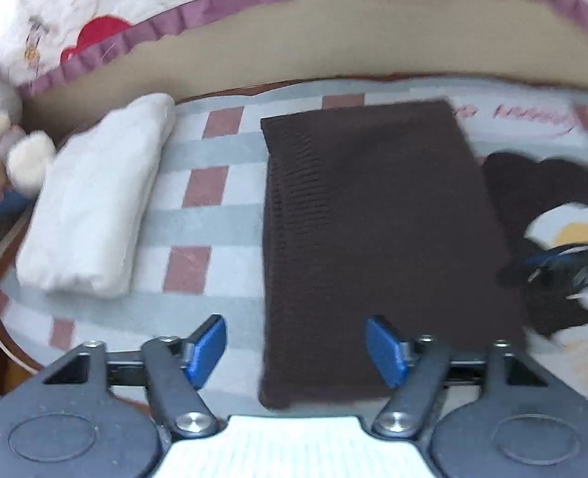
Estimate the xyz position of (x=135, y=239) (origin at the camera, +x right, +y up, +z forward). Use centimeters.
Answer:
(-24.1, 0.1, 49.2)

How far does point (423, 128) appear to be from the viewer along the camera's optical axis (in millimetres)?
435

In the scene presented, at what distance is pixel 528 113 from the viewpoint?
444 mm

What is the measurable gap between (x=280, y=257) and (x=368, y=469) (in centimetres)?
36.4

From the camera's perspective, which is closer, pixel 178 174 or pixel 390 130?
pixel 390 130

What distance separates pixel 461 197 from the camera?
38.9 centimetres

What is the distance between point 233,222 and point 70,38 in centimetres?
46.3

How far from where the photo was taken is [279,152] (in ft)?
1.446

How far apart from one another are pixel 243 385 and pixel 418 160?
35.5 cm

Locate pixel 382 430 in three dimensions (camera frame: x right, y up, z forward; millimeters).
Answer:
(18, -38, 60)

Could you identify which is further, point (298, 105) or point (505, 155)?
point (298, 105)

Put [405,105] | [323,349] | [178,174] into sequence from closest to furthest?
[323,349], [405,105], [178,174]

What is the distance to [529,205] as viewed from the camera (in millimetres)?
393

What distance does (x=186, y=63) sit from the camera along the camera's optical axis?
1.756ft

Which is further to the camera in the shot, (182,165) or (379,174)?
(182,165)

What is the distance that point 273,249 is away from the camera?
0.419m

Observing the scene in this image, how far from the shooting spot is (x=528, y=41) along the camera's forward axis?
1.273ft

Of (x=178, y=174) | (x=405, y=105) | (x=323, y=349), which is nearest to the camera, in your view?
(x=323, y=349)

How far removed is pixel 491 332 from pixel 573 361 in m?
0.130

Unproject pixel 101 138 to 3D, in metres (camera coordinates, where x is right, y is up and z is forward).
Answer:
(-0.339, 0.180, 0.530)

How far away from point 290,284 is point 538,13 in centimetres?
53.8

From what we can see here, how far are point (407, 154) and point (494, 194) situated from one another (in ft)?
0.438

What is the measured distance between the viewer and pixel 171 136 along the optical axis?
595 millimetres
